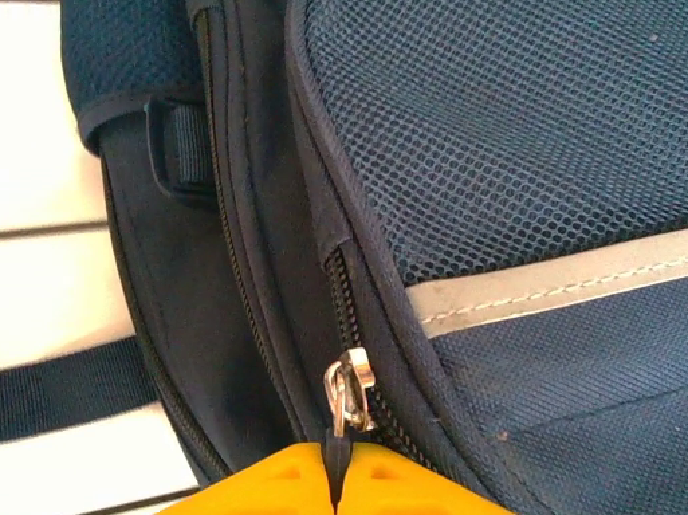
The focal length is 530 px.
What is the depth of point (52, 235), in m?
0.192
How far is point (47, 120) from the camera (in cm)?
20.3
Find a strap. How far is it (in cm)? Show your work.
Location: (99, 382)
Endpoints: (19, 367), (31, 433)
Size in the image = √((31 - 19)² + (433 - 367)²) = 67 px
Actual size ≈ 2.2 cm
Depth = focal length · actual size / size in the image = 530 · 2.2 / 67 = 17.4 cm
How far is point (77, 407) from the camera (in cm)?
17.6
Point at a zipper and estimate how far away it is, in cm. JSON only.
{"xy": [356, 382], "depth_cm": 9.4}
